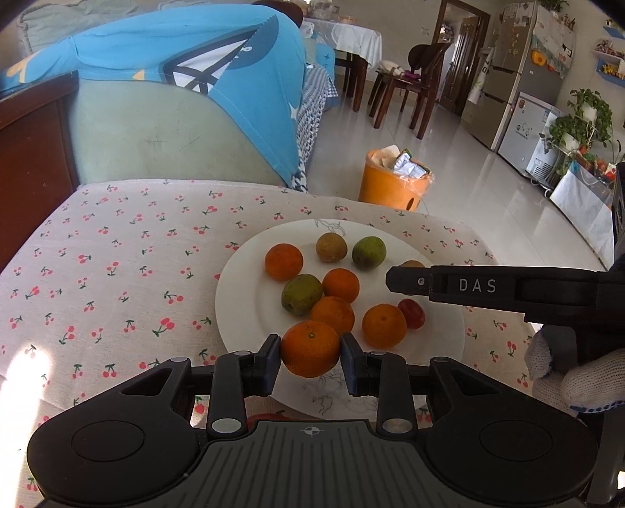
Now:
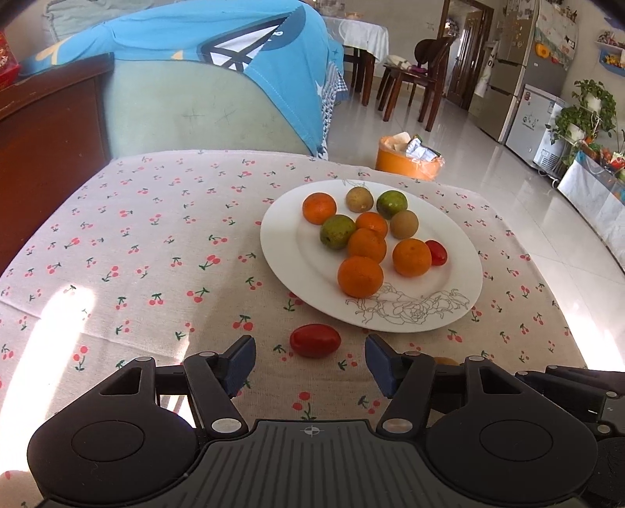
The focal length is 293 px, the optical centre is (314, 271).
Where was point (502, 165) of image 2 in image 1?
[494, 173]
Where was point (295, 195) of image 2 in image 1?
[260, 242]
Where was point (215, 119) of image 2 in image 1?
[180, 146]
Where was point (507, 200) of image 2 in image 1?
[498, 212]
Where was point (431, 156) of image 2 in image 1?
[420, 172]
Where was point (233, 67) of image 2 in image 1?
[196, 88]
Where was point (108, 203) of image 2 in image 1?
[68, 244]
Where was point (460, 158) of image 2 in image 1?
[451, 166]
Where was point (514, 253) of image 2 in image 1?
hidden
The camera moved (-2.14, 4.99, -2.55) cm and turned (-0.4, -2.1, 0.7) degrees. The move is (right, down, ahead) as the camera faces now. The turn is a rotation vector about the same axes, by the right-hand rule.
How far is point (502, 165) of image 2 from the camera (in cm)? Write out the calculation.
Match in image 1: (494, 173)
Lens distortion: too large to triangulate
Depth ≈ 178.0 cm
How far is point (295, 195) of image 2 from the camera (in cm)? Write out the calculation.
Match in image 1: (260, 242)
Lens distortion: small
Corrected for the turn = (260, 242) rotated by (0.4, 2.1, -0.7) degrees = (271, 241)
Shift in y = 241 − 195 = 46 px
Pixels from centre = 241 − 271 = -30 px
Depth = (focal length × move down − pixels from centre × move ahead) ÷ shift = (293 × 4.99 − (-30) × (-2.55)) ÷ 46 = (1462.07 − 76.5) ÷ 46 = 1385.57 ÷ 46 = 30.1 cm
